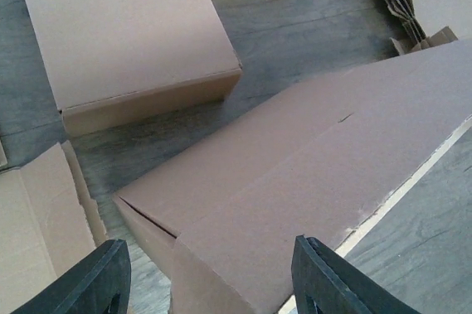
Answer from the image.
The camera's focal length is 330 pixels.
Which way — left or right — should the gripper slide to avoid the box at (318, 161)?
left
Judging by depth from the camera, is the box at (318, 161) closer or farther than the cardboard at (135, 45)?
closer
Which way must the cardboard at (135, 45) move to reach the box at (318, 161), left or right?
right
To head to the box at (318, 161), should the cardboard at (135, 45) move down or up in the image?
down
